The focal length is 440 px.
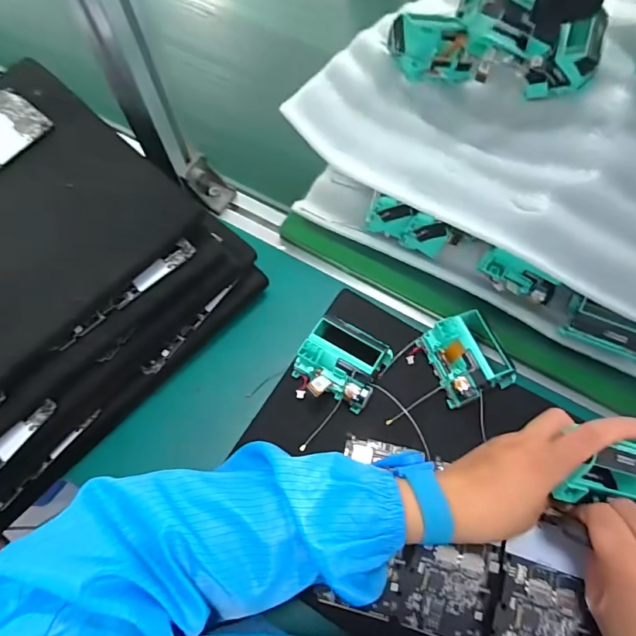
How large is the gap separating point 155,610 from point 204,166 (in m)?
0.415

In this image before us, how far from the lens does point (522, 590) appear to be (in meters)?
0.303

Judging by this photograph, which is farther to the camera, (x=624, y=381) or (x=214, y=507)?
(x=624, y=381)

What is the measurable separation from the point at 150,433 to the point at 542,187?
41.8cm

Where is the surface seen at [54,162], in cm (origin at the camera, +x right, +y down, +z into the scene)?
(-21.6, -12.3, 38.2)

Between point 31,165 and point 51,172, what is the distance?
0.064 feet

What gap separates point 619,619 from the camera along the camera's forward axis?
0.823 ft

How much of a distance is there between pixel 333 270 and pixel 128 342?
0.214 m

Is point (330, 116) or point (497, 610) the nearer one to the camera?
point (497, 610)

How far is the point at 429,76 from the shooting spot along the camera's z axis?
1.443 ft

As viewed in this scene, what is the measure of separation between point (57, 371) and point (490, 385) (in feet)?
1.154

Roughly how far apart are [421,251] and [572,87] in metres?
0.195

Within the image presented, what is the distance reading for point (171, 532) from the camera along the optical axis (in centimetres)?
24.2

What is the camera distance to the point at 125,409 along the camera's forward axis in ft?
1.286

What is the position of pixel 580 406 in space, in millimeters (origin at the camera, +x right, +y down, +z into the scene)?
(245, 86, 401)

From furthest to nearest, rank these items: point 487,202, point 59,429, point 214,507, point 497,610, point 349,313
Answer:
point 349,313
point 487,202
point 59,429
point 497,610
point 214,507

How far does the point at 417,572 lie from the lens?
31.7 centimetres

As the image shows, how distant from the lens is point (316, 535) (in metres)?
0.255

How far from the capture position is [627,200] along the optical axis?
37.3 cm

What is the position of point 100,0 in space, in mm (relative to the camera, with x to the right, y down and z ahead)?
(-147, -211, 331)

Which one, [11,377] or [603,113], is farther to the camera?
[603,113]

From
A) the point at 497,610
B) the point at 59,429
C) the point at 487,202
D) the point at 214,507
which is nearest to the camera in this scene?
the point at 214,507

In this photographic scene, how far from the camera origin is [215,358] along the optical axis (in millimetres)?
445
